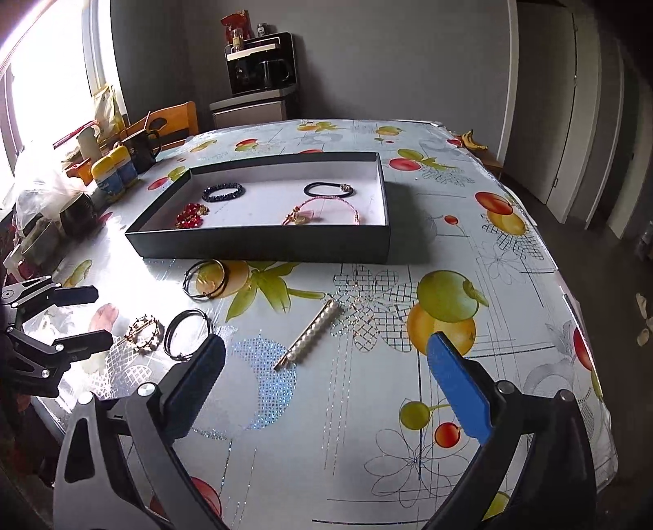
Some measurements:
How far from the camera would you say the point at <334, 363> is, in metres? roughly 0.159 metres
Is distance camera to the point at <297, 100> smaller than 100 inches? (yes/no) yes
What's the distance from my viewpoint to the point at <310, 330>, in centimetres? roughly 17.8 centimetres
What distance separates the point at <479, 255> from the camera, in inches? roughly 8.5 inches
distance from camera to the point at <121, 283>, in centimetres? roughly 23.2 centimetres
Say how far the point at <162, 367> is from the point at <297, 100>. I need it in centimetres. roughly 146.4 centimetres
